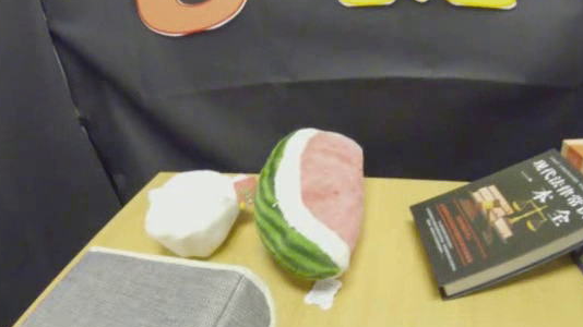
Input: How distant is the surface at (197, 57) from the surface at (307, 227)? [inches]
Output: Around 22.3 inches.
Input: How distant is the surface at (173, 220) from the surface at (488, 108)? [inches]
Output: Around 25.2 inches.
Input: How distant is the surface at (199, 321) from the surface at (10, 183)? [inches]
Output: Around 33.6 inches.
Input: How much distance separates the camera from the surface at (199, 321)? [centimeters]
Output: Around 21.3 centimeters.
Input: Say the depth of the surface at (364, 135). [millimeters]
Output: Around 751 millimeters.
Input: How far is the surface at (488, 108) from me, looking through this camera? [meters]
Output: Around 0.635 meters.
